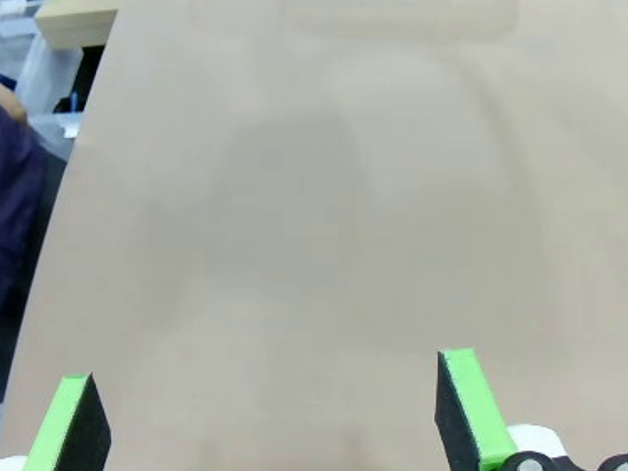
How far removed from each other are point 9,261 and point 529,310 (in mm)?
516

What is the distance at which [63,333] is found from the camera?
47.4 cm

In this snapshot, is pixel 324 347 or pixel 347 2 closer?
pixel 324 347

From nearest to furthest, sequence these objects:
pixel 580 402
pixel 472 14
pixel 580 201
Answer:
pixel 580 402 < pixel 580 201 < pixel 472 14

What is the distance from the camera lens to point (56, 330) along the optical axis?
1.559ft

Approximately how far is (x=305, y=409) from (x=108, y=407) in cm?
15.4

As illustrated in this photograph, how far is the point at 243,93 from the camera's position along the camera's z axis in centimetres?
55.2

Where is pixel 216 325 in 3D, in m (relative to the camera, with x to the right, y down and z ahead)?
(-0.075, 0.071, 0.469)

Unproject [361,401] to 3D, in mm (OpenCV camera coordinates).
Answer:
(36, 122, 439)

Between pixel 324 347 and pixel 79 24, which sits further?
pixel 79 24

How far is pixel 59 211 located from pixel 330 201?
24.4cm

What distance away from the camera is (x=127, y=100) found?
1.841 feet

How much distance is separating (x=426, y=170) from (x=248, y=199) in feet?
0.50

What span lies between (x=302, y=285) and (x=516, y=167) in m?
0.21

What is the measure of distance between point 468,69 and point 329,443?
35.0cm

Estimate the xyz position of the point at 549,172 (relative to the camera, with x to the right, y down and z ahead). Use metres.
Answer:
(0.203, -0.052, 0.497)

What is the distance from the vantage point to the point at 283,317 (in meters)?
0.47

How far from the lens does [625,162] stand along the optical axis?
19.46 inches

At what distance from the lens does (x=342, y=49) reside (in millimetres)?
562

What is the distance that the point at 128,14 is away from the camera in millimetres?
606

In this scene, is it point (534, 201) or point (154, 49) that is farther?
point (154, 49)

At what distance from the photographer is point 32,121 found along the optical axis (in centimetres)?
150.9

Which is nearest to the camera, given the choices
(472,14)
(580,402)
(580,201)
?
(580,402)
